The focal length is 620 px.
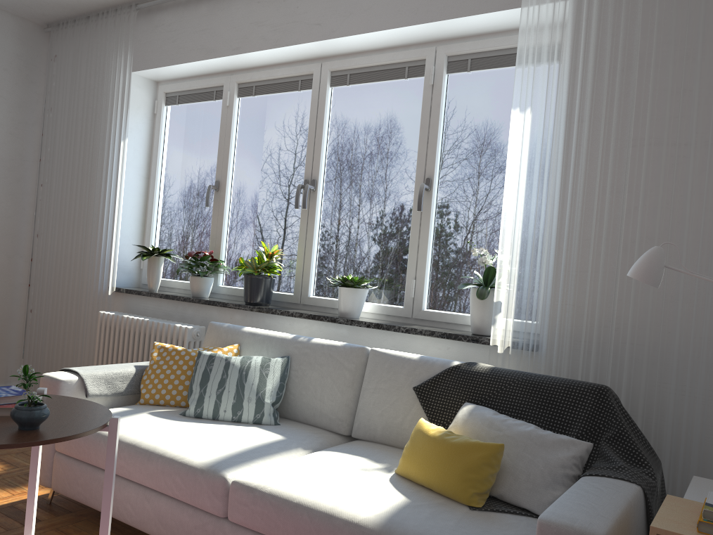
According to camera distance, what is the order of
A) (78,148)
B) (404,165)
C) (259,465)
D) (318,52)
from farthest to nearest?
(78,148)
(318,52)
(404,165)
(259,465)

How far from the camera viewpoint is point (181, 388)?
2.97m

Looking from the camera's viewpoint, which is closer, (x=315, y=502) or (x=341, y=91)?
(x=315, y=502)

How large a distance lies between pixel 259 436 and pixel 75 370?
947mm

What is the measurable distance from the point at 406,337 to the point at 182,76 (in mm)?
2589

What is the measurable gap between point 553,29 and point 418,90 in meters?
0.90

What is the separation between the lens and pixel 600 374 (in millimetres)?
2489

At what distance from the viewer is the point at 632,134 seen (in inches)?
98.5

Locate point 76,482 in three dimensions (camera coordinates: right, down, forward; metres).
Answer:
(-1.17, 0.90, 2.60)

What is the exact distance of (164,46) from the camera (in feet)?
13.9

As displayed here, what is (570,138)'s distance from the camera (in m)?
2.61

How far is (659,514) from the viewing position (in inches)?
60.2

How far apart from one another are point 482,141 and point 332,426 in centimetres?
160

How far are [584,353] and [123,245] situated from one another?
128 inches

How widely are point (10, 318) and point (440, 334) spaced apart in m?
3.68

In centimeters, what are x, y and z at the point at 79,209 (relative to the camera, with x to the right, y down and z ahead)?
(-200, -42, 451)

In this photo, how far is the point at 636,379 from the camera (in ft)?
7.92

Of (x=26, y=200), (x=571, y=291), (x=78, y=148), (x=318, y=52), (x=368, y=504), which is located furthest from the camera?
(x=26, y=200)

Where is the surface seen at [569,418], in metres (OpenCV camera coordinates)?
(0.78, 0.55, 2.26)

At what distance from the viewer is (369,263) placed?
3522mm

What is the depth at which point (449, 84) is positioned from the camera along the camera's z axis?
10.9ft

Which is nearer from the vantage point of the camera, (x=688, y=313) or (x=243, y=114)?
(x=688, y=313)

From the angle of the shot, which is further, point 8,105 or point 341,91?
point 8,105
